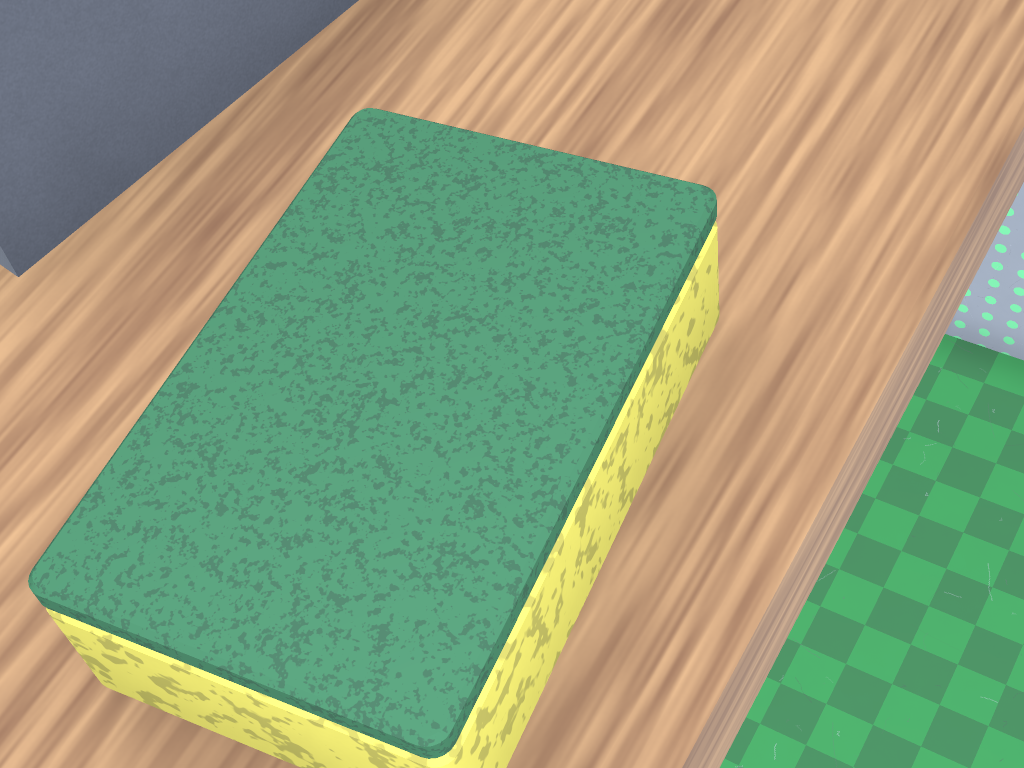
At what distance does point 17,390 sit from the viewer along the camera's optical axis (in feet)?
0.971

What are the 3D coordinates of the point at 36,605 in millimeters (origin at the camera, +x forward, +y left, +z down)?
(265, 83, 39)

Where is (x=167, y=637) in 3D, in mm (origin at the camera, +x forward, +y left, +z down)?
(219, 50, 37)

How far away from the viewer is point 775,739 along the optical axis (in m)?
1.179

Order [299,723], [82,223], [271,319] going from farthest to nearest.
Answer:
[82,223], [271,319], [299,723]

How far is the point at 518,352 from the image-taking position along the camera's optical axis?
0.242 m

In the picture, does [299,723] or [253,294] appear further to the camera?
[253,294]

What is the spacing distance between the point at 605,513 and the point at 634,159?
0.311 ft

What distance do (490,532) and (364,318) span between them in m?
0.048

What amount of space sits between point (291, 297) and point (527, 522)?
0.062 m

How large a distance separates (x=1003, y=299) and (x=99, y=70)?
1137 mm

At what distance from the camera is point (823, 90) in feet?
1.045

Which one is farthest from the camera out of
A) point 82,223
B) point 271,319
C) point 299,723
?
point 82,223

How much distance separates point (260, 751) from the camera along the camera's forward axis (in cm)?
24.3

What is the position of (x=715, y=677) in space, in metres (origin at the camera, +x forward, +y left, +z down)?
(0.242, -0.032, 0.047)

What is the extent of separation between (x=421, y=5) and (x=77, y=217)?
0.094 metres

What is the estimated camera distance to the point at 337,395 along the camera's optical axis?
9.51 inches

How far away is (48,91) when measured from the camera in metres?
0.298

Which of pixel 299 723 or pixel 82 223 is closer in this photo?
pixel 299 723

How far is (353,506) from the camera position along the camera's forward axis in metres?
0.228

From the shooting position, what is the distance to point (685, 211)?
0.841ft

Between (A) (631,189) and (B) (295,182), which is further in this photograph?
(B) (295,182)

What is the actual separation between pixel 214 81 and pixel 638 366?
0.139 meters
